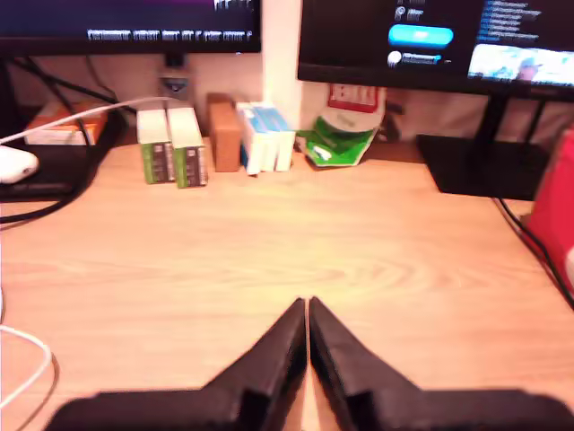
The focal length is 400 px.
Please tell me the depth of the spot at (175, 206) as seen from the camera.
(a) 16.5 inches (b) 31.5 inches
a

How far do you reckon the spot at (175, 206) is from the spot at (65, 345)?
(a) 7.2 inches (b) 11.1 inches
a

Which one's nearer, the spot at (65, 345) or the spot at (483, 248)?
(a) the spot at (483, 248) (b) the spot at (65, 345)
b

